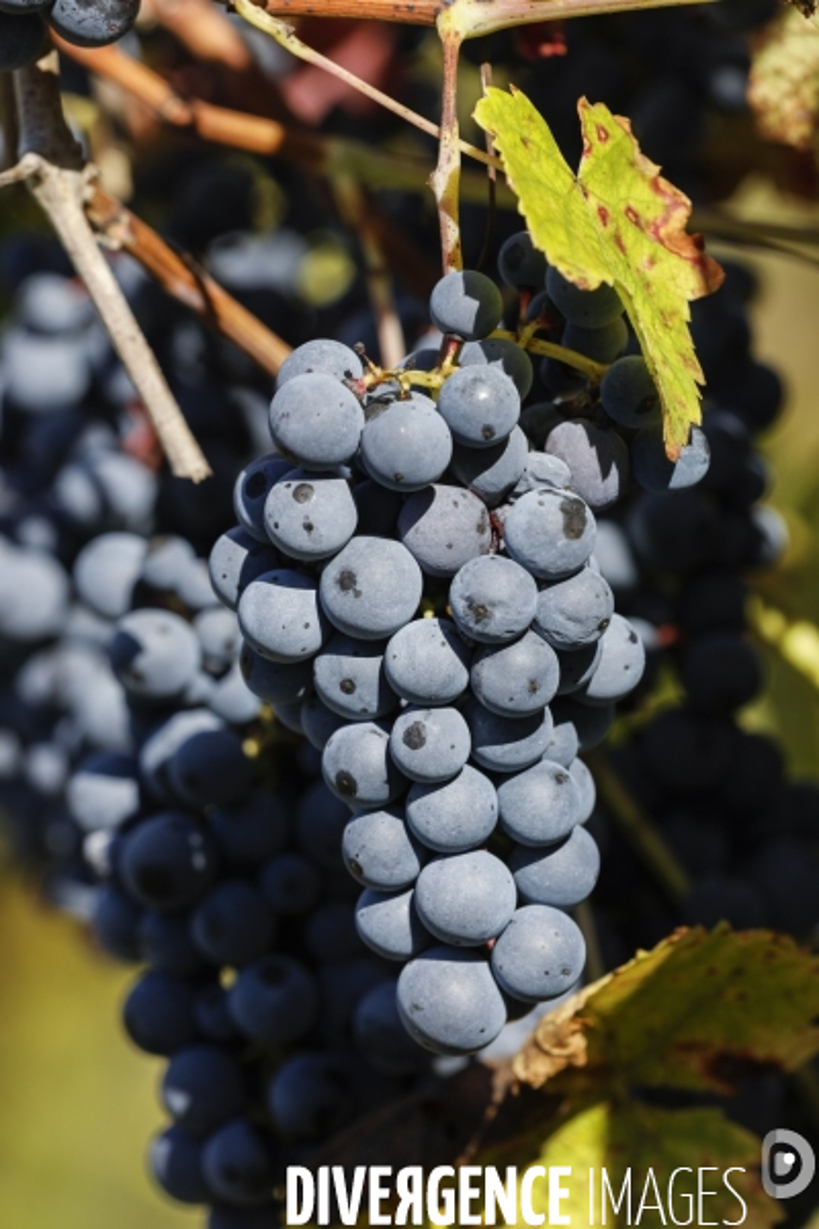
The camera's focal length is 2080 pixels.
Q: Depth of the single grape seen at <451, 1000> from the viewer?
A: Roughly 30.6 cm.
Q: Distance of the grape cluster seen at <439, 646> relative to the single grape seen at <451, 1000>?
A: Roughly 5.3 cm.
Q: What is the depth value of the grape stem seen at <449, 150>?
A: Roughly 29.9 cm.
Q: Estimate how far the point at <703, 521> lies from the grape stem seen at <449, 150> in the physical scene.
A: Roughly 12.1 cm.
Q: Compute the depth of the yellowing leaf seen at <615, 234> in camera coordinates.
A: Roughly 30.5 cm.
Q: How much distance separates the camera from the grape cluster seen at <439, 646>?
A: Roughly 29.6 cm.
